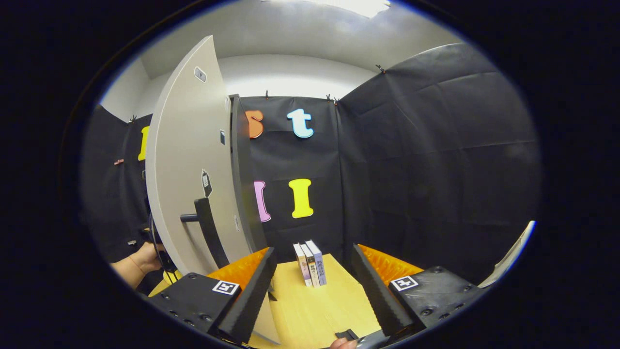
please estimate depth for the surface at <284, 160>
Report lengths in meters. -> Looks like 0.934 m.
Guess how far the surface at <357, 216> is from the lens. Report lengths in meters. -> About 0.910 m from the camera.
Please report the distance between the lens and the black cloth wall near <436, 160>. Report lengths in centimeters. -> The depth is 44.2 cm.
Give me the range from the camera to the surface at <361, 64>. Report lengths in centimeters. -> The depth is 140.6 cm.
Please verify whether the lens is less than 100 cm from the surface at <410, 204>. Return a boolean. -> True
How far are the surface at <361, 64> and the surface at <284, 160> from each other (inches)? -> approx 71.1 in
